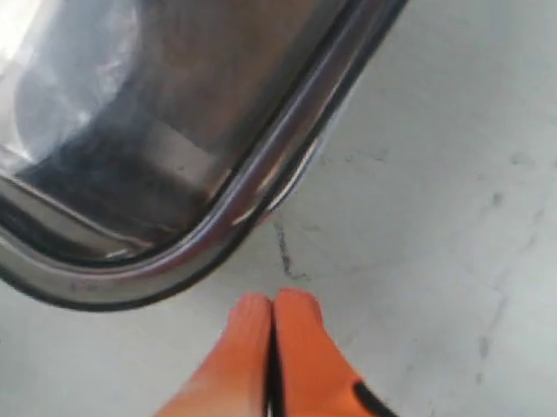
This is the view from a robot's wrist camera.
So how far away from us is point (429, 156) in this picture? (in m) 0.185 m
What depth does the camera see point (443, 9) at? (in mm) 184 mm
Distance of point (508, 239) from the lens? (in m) 0.181 m
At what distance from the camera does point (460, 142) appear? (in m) 0.184 m
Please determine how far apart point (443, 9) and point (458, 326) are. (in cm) 10.7 cm
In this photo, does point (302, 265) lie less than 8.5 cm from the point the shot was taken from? No
